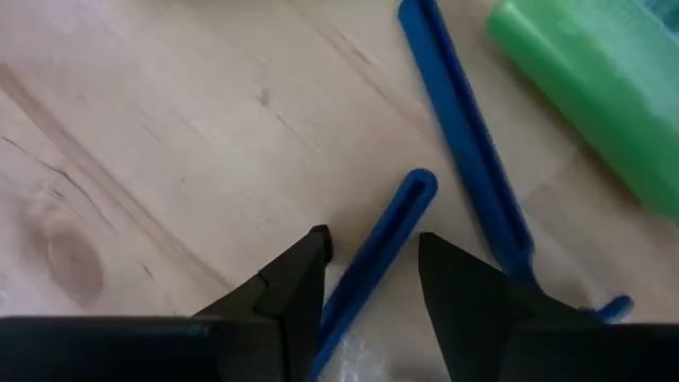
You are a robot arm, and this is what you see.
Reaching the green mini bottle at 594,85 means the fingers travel 5 centimeters right, 5 centimeters up and 0 centimeters back.
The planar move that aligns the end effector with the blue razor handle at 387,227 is 0 centimeters right and 1 centimeter up.
